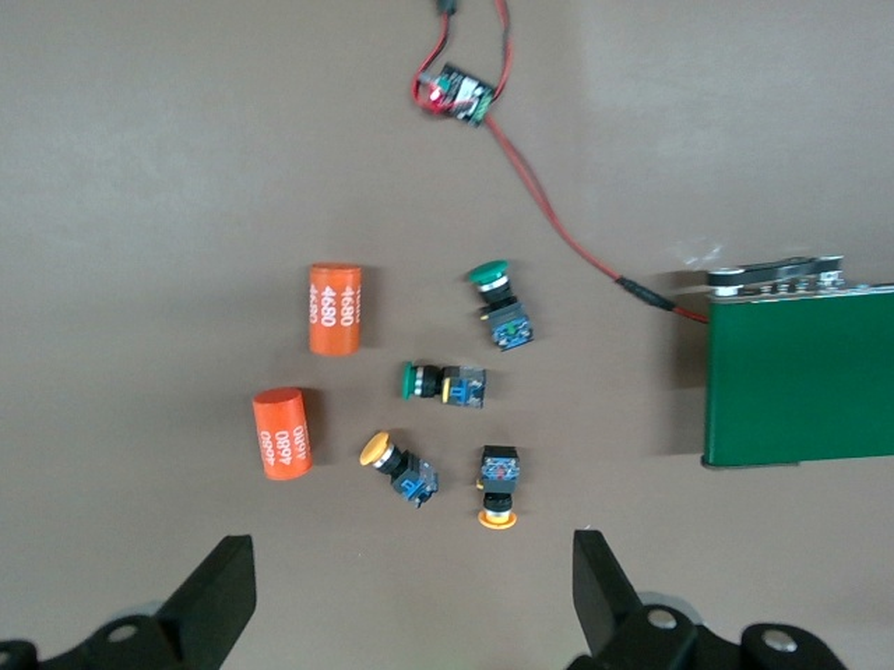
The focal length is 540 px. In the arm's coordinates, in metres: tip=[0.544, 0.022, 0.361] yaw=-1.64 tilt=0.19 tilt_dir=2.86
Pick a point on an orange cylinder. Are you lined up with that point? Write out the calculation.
Orange cylinder: pixel (281, 434)
Going straight down, the gripper lands at: (455, 301)
Gap right in the image ≈ -0.166 m
Gap up in the image ≈ -0.118 m
Image right, in the arm's axes = (cos(yaw), sin(yaw)) = (cos(-1.64), sin(-1.64)) = (-0.069, -0.998)
Image up, in the arm's axes = (-sin(yaw), cos(yaw)) = (0.998, -0.069)
Move = gap right × image right + gap up × image up = -0.166 × (-0.069, -0.998) + (-0.118) × (0.998, -0.069) = (-0.106, 0.174) m
Goal = tip + move = (0.544, 0.022) + (-0.106, 0.174) = (0.438, 0.196) m
Length of the move = √((-0.106)² + 0.174²) = 0.204 m
Lined up (within 0.02 m)? 0.204 ≥ 0.02, so no
